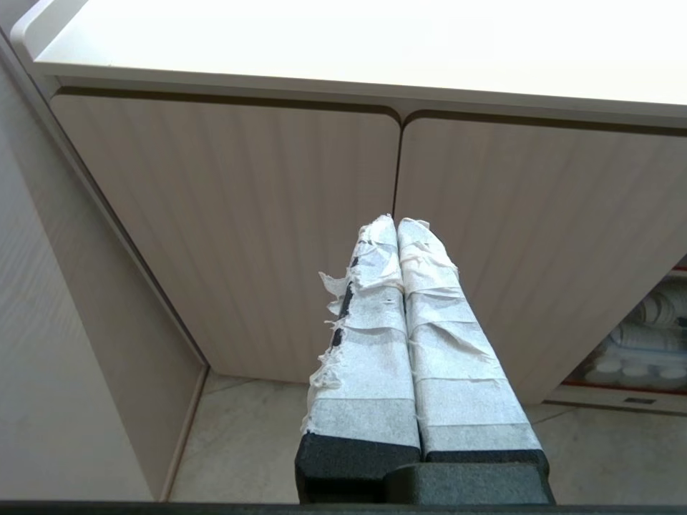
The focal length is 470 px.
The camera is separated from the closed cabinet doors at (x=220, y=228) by 72.9 centimetres.
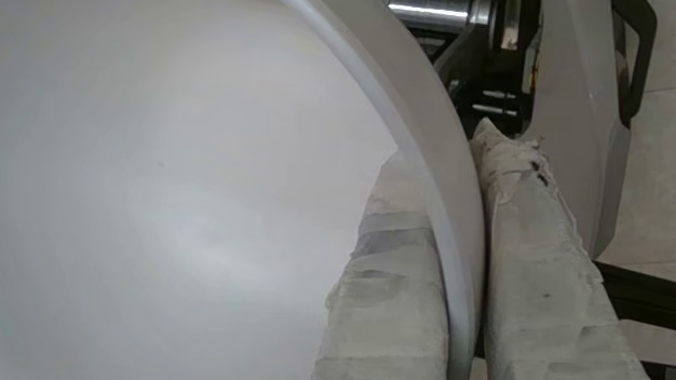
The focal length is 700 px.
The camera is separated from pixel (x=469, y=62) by 78.1 centimetres.
